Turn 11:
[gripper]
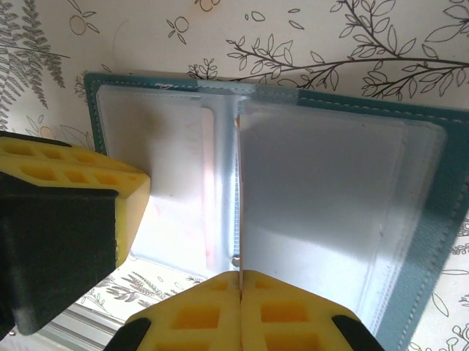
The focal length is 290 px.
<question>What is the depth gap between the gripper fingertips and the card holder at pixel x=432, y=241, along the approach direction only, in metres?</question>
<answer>0.021</answer>
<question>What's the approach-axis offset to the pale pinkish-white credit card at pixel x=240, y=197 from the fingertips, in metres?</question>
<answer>0.044</answer>
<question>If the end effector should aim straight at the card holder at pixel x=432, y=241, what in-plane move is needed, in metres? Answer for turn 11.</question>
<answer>0.077 to the right / 0.000 up</answer>
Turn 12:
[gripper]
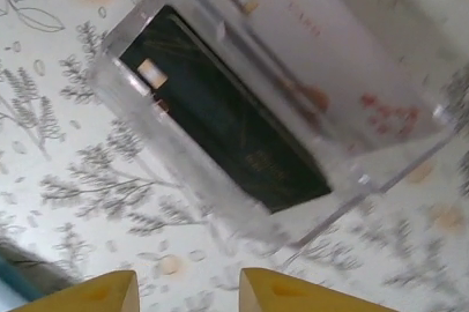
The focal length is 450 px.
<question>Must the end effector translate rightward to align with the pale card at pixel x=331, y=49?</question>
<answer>yes</answer>
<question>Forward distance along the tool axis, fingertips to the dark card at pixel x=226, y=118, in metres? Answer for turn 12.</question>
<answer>0.078</answer>
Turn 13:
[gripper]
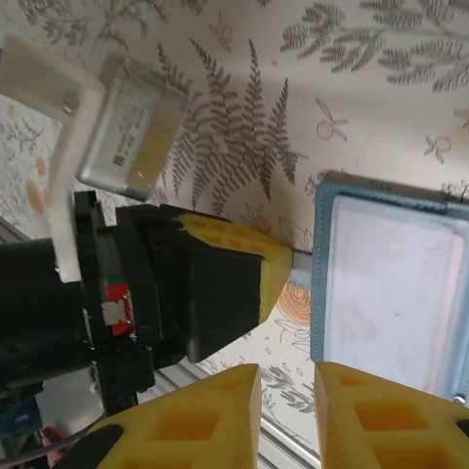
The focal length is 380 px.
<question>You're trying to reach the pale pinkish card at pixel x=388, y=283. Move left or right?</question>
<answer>right</answer>
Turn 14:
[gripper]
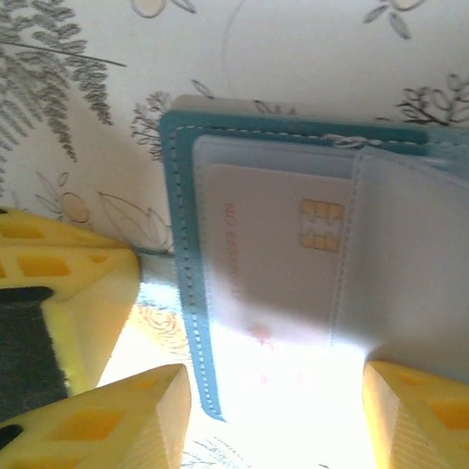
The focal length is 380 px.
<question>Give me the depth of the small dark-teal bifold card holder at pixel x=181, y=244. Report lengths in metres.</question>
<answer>0.099</answer>
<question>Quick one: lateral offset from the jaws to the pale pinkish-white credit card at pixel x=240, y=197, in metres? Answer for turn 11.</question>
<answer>0.001 to the right</answer>
